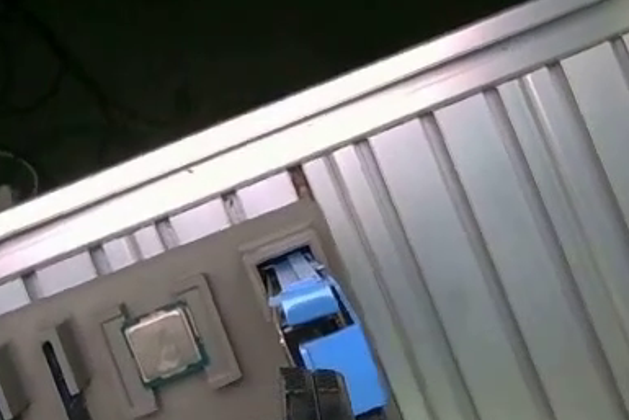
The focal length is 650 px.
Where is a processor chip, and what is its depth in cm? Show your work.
Pixel: (162, 337)
Edge pixels: (152, 312), (176, 377)
Apparent span = sqrt((176 - 152)^2 + (377 - 312)^2) = 69 px
True span: about 3.6 cm
Distance from the camera = focal length * true span / apparent span = 650 * 3.6 / 69 = 33.9 cm
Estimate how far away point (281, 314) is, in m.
0.21
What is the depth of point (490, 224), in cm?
36.3
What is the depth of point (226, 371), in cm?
33.9
